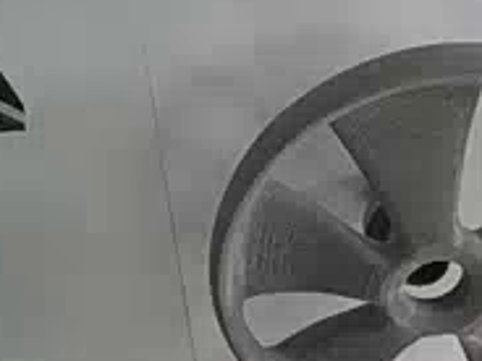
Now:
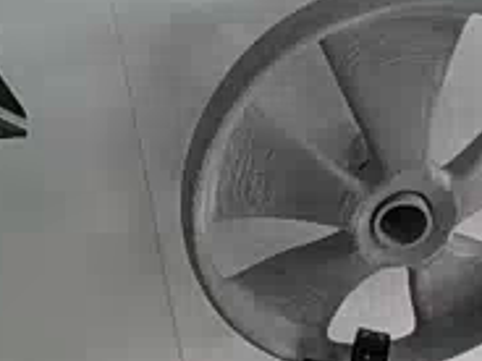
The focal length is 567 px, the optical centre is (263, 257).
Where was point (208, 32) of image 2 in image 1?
[232, 82]
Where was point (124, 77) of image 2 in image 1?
[152, 122]
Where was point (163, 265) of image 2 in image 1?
[184, 300]
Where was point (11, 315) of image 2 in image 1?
[35, 345]
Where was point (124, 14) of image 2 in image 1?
[154, 64]
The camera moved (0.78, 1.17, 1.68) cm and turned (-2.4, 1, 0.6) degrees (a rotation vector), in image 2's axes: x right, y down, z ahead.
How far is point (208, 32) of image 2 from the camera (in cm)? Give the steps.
In image 1: (232, 82)
Lens distortion: small
Corrected for the turn = (232, 82) rotated by (2.4, -1, -0.6) degrees = (220, 56)
Parallax in y = 56 − 32 = 24 px
Pixels from centre = 56 − 257 = -201 px
Depth = (focal length × move down − pixels from centre × move ahead) / parallax = (567 × 1.17 − (-201) × 1.68) / 24 = (663.39 − (-337.68)) / 24 = 1001.07 / 24 = 41.7 cm
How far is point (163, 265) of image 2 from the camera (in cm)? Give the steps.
In image 1: (184, 300)
Lens distortion: small
Corrected for the turn = (184, 300) rotated by (2.4, -1, -0.6) degrees = (174, 277)
Parallax in y = 277 − 265 = 12 px
Pixels from centre = 277 − 257 = 20 px
Depth = (focal length × move down − pixels from centre × move ahead) / parallax = (567 × 1.17 − 20 × 1.68) / 12 = (663.39 − 33.6) / 12 = 629.79 / 12 = 52.5 cm
